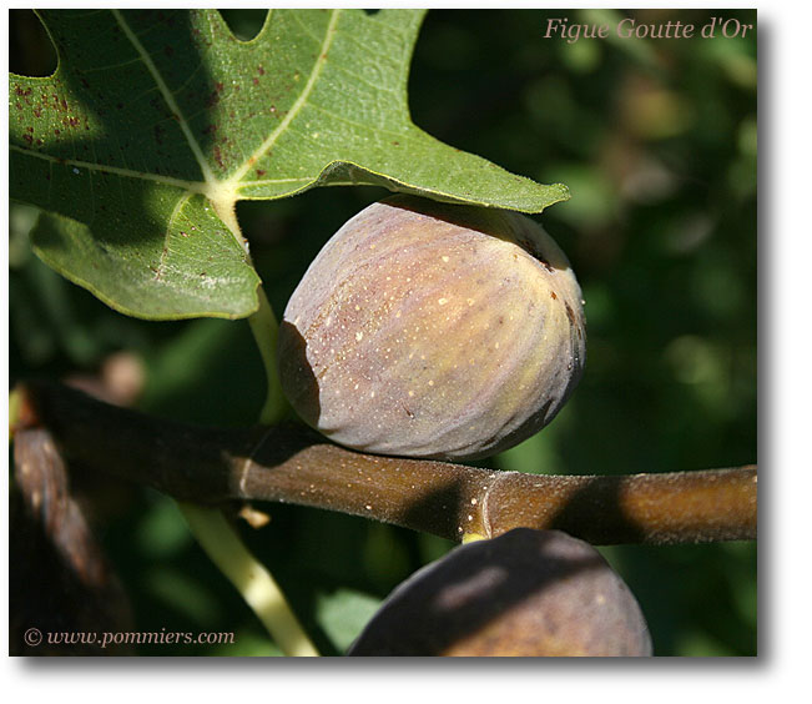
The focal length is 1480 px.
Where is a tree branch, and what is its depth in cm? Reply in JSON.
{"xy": [391, 482], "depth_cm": 24.8}
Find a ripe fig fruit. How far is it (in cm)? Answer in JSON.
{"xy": [512, 603], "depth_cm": 21.7}
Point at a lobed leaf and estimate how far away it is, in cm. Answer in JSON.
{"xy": [218, 144], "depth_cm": 27.6}
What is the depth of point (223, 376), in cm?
37.1
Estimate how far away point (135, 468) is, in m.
0.282
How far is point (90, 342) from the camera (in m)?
0.404
